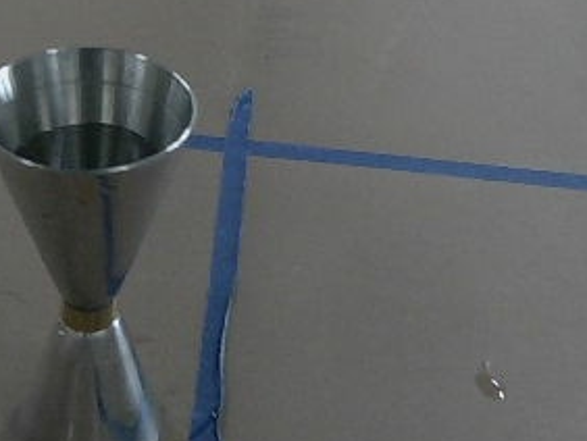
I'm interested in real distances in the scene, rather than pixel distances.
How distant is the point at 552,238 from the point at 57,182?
236 mm

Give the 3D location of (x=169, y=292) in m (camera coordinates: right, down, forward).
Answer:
(-0.042, 0.024, 0.332)

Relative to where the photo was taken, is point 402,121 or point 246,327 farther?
point 402,121

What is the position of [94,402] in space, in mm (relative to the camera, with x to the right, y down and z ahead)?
(-54, 49, 262)

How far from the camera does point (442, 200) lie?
387 mm

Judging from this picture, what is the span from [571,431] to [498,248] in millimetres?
83

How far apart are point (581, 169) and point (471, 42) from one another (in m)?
0.103

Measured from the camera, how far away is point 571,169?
41.4 cm

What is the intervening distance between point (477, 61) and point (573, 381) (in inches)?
7.83

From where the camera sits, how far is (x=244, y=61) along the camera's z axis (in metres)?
0.447

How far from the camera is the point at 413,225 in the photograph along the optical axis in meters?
0.374

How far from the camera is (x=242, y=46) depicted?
1.498 feet

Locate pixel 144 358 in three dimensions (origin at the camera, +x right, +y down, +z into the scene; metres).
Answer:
(-0.047, 0.044, 0.309)

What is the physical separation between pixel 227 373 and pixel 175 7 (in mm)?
231

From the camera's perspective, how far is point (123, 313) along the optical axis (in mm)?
322

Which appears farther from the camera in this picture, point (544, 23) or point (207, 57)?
point (544, 23)

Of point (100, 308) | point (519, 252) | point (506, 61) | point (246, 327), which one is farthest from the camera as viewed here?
point (506, 61)

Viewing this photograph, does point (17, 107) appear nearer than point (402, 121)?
Yes

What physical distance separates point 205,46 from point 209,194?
108 mm

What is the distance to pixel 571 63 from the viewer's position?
0.483m

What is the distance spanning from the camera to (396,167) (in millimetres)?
401

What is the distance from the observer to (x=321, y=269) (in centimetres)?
34.9

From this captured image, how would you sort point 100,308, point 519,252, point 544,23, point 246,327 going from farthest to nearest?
point 544,23 > point 519,252 > point 246,327 > point 100,308
